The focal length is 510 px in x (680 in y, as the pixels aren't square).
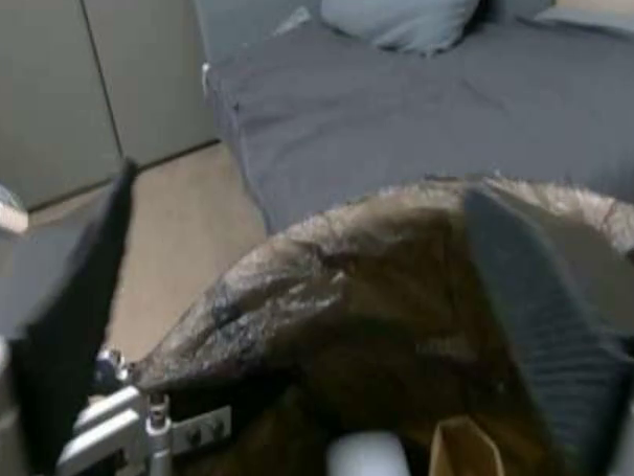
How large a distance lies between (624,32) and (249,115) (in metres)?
0.706

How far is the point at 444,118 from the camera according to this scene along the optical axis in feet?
2.839

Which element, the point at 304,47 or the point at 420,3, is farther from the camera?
the point at 304,47

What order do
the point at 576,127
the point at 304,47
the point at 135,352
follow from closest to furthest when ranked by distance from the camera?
the point at 576,127 < the point at 135,352 < the point at 304,47

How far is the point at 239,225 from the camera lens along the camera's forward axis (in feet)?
4.801

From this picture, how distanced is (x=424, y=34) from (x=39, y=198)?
1.416 metres

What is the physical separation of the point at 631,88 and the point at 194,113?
56.05 inches

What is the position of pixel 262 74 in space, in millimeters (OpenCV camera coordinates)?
(-144, -317, 1311)

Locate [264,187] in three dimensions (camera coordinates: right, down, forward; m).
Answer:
(-0.088, -0.061, 0.833)

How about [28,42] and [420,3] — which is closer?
[420,3]

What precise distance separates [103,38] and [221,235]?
731 mm

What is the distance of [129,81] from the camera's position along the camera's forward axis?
5.738 feet

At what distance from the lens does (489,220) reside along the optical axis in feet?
0.428

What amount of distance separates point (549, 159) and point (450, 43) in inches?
20.60

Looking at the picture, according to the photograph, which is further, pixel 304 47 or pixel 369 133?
pixel 304 47

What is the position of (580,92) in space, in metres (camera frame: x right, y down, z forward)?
(0.404, -0.169, 0.828)

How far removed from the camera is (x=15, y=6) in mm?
1571

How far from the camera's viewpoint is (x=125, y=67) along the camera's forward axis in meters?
1.733

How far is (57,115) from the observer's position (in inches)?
67.32

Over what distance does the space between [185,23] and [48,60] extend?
476mm

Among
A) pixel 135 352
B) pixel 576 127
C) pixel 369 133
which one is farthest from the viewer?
pixel 135 352

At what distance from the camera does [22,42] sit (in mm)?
1608

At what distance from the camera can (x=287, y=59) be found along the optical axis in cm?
139.3
